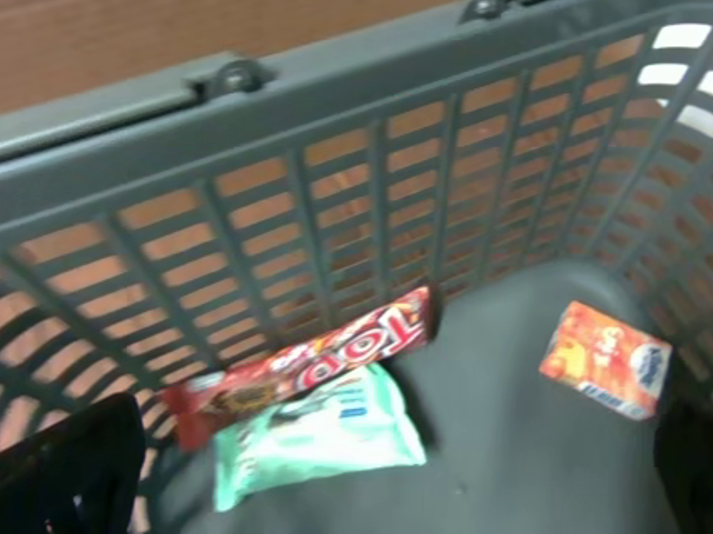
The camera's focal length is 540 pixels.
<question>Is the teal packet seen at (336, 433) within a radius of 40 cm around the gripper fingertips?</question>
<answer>yes</answer>
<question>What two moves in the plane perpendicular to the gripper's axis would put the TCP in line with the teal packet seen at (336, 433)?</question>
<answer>left: 3.7 cm, down: 17.5 cm</answer>
